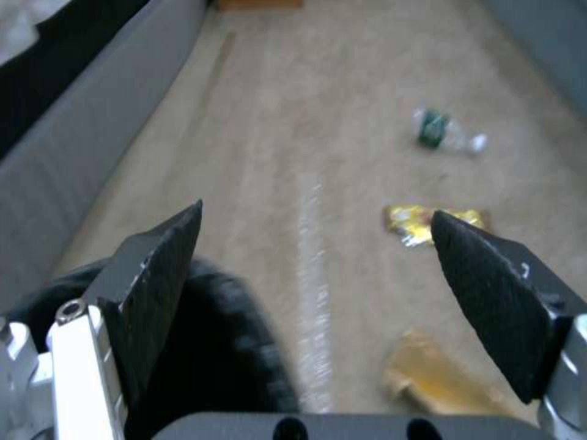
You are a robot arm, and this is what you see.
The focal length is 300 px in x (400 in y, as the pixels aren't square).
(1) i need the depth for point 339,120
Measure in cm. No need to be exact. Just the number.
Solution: 86
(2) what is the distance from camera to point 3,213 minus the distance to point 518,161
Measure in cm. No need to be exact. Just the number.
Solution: -24
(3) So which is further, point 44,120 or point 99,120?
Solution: point 99,120
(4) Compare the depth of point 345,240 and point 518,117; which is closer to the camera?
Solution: point 345,240
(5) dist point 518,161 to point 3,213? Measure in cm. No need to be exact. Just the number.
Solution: 108
